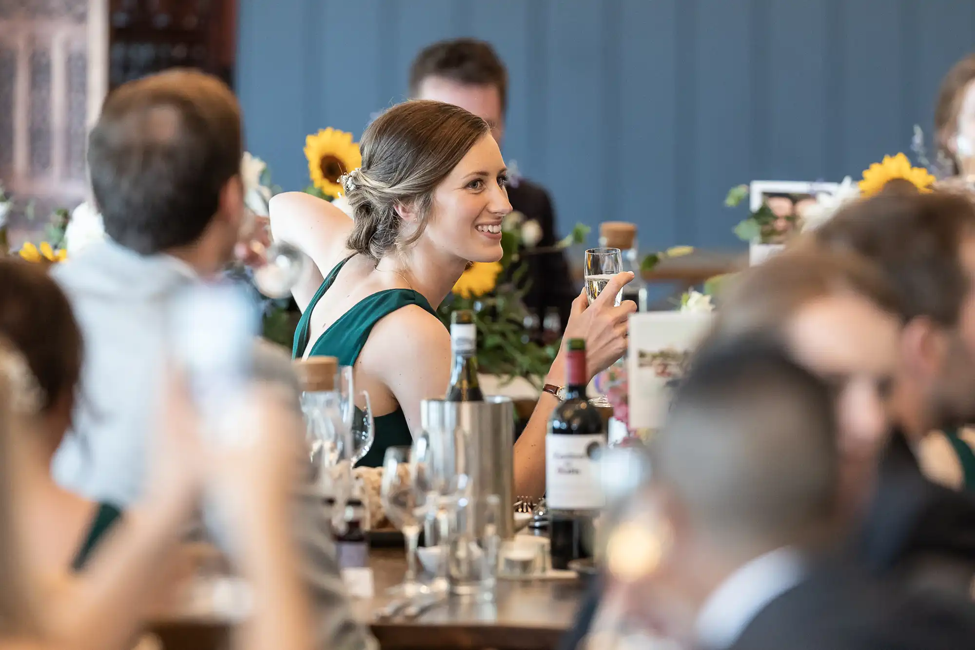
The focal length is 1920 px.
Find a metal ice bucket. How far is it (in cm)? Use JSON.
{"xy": [477, 446], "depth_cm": 245.6}
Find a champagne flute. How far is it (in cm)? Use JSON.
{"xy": [598, 281], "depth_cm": 294.9}
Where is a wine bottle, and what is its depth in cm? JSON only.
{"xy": [574, 465], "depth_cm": 240.8}
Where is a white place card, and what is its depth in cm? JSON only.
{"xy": [659, 360], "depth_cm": 236.1}
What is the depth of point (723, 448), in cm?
153.5
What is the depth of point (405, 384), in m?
2.92
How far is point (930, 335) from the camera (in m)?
2.16
